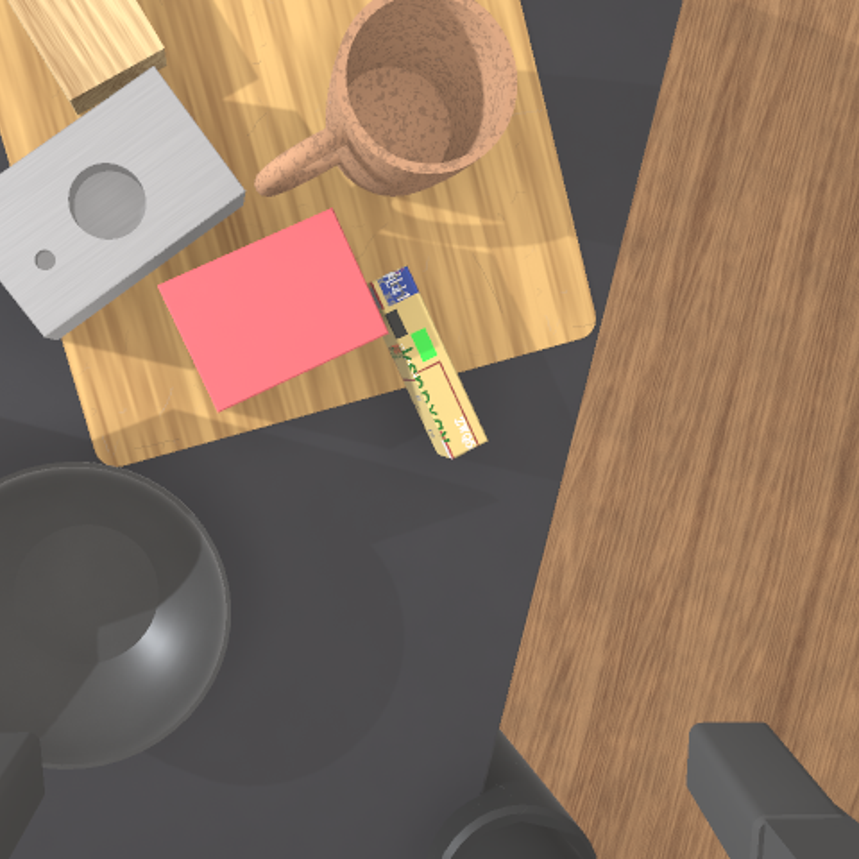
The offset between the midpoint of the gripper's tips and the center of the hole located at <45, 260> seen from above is 13.0 cm.
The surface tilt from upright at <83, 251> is 90 deg.
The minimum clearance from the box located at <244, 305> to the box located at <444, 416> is 0.4 cm.
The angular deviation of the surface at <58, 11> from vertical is 90 deg.
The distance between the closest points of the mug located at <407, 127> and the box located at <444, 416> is 3.4 cm.
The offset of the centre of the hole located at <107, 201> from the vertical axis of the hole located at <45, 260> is 3.7 cm.
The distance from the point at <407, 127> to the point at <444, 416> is 14.5 cm.
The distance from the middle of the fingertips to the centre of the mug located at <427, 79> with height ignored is 18.2 cm.
